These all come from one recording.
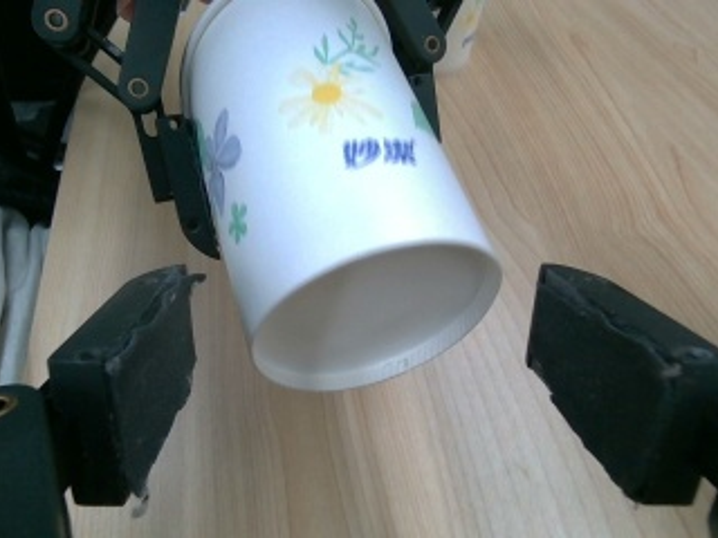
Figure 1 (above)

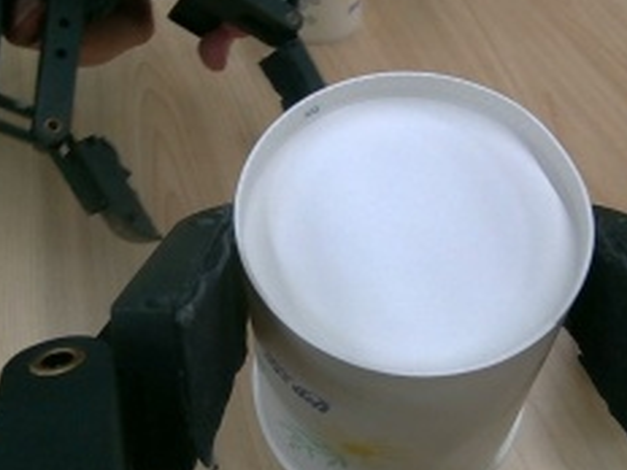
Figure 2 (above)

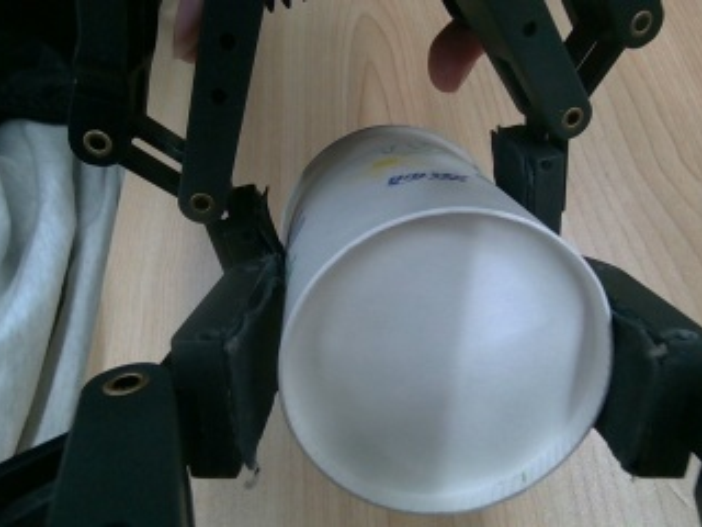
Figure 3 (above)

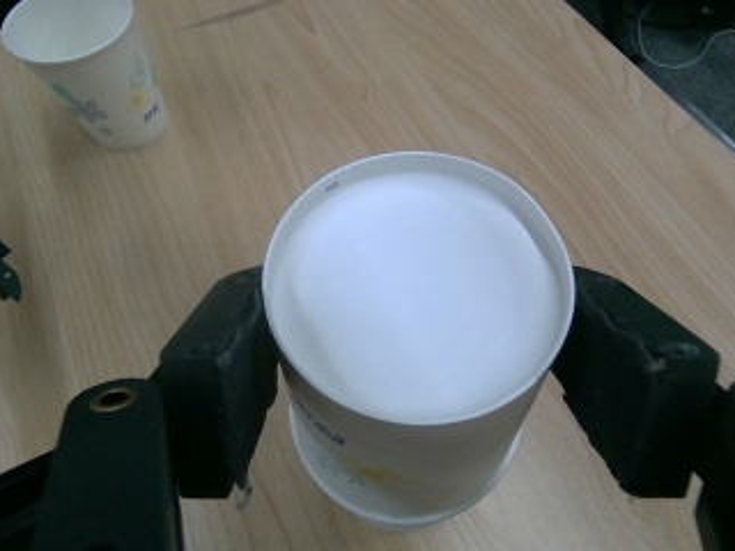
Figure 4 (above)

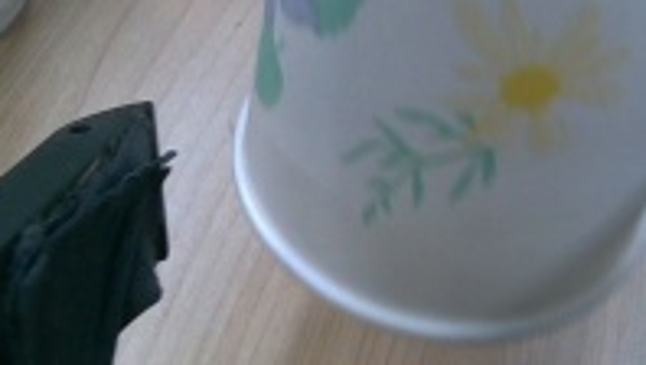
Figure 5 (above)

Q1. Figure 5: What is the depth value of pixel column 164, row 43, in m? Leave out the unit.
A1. 0.222

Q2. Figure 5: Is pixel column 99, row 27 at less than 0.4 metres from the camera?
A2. yep

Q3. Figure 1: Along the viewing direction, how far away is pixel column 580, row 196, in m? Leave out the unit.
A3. 0.266

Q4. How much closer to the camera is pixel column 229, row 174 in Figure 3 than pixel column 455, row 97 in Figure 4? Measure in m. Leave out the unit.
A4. 0.250

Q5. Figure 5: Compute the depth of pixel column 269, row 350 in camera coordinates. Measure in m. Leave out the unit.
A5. 0.183

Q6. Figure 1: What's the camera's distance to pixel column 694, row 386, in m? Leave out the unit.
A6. 0.067

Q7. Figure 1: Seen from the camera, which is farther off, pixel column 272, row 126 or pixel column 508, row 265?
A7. pixel column 508, row 265

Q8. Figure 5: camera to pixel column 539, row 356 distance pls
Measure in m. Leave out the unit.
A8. 0.191

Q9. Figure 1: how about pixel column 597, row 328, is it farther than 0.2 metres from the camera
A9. nope

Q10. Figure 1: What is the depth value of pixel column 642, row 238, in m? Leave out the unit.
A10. 0.249

